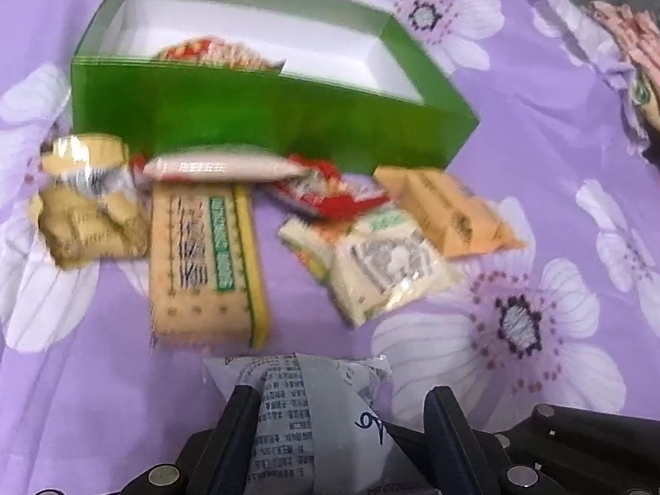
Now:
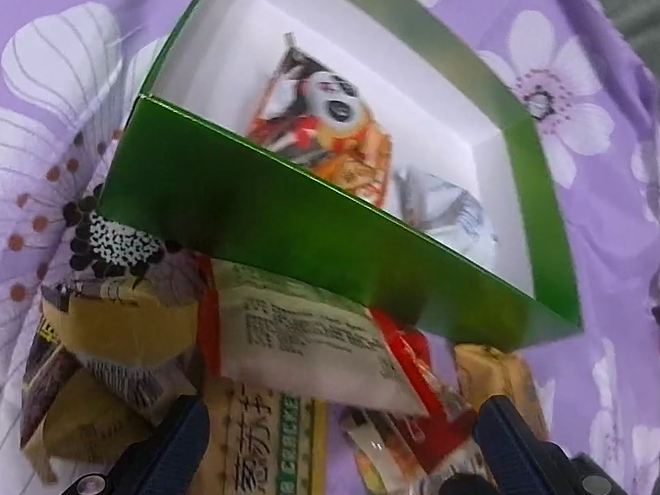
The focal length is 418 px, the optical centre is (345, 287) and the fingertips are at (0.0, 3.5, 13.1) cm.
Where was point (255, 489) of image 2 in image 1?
[196, 258]
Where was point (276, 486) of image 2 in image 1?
[213, 257]
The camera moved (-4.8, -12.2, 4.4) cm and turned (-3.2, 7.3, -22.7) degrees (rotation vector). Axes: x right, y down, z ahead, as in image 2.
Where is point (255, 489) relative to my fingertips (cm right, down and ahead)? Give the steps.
Same point in image 1: (196, 258)
Lens distortion: large, but it has little effect on this depth
Corrected for the turn = (196, 258) rotated by (3.2, -7.3, 22.7) degrees = (162, 163)
Parallax in y = 163 - 489 = -326 px
Pixels from centre = 163 - 287 = -124 px
Depth = (focal length * move down - pixels from centre * move ahead) / parallax = (418 * (-12.2) - (-124) * 4.4) / (-326) = (-5099.6 - (-545.6)) / (-326) = -4554 / (-326) = 14.0 cm
Right of the camera ≈ -3.3 cm
Down from the camera ≈ 7.5 cm
Offset = (right, down, depth) - fingertips = (-3.3, 7.5, 14.0) - (0.0, 3.5, 13.1) = (-3.3, 4.0, 0.9) cm
Is that point where the fingertips would close? no
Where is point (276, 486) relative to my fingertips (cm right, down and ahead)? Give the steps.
Same point in image 1: (213, 257)
Lens distortion: large, but it has little effect on this depth
Corrected for the turn = (213, 257) rotated by (3.2, -7.3, 22.7) degrees = (180, 170)
Parallax in y = 170 - 486 = -316 px
Pixels from centre = 170 - 287 = -117 px
Depth = (focal length * move down - pixels from centre * move ahead) / parallax = (418 * (-12.2) - (-117) * 4.4) / (-316) = (-5099.6 - (-514.8)) / (-316) = -4584.8 / (-316) = 14.5 cm
Right of the camera ≈ -2.6 cm
Down from the camera ≈ 7.6 cm
Offset = (right, down, depth) - fingertips = (-2.6, 7.6, 14.5) - (0.0, 3.5, 13.1) = (-2.6, 4.1, 1.4) cm
Is that point where the fingertips would close? no
